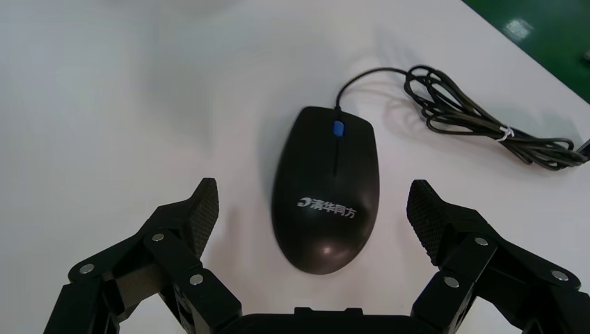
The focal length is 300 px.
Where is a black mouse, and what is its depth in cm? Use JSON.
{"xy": [326, 179], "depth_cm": 17.7}
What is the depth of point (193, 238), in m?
0.112
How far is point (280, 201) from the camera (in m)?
0.179
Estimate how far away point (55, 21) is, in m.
0.221
